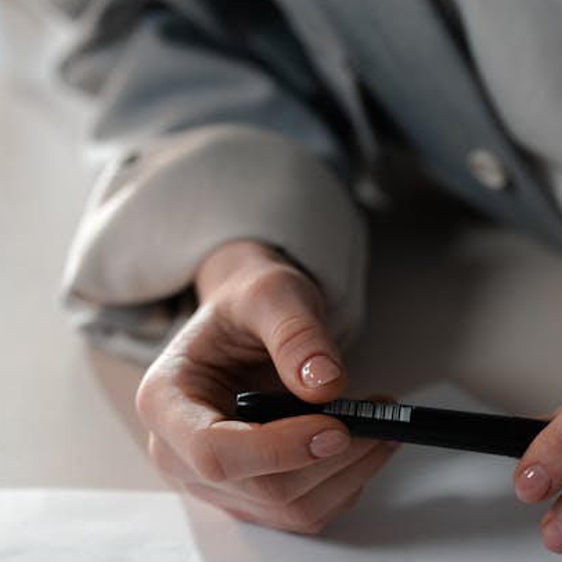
How wide does the black pen near (402, 421) measure? Use a full sentence. The black pen near (402, 421) is roughly 12 mm across.
How far off is the black pen near (402, 421) from whoever took this picture? Use a full sentence. Seen from the camera, the black pen near (402, 421) lies at a depth of 616 mm.
